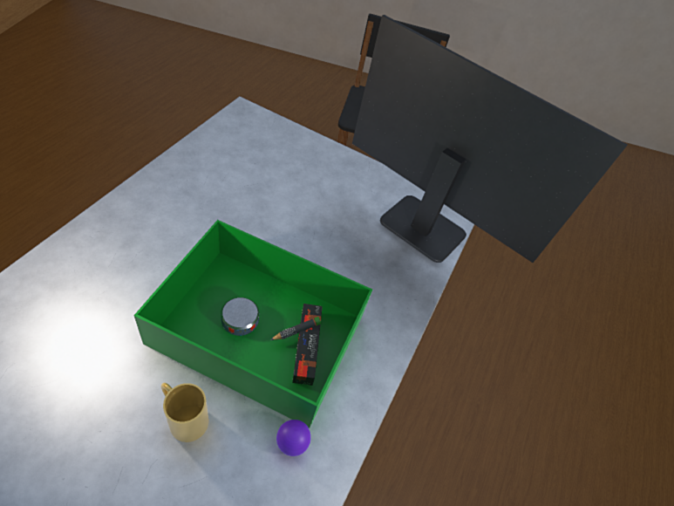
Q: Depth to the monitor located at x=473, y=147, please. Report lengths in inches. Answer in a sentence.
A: The monitor located at x=473, y=147 is at a depth of 43.9 inches.
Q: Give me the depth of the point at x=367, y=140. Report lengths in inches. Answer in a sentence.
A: The image puts the point at x=367, y=140 at a depth of 51.9 inches.
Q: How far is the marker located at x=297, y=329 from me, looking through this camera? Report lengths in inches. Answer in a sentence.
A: Seen from the camera, the marker located at x=297, y=329 lies at a depth of 40.8 inches.
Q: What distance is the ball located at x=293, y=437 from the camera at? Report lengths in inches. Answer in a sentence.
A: Seen from the camera, the ball located at x=293, y=437 lies at a depth of 34.3 inches.
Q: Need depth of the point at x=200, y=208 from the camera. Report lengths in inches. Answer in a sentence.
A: The z-distance from the camera to the point at x=200, y=208 is 50.2 inches.
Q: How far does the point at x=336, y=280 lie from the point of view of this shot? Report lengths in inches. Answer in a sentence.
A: From the lens, the point at x=336, y=280 is about 42.2 inches away.
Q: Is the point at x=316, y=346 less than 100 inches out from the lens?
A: yes
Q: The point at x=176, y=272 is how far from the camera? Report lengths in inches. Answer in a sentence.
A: The camera is separated from the point at x=176, y=272 by 39.4 inches.
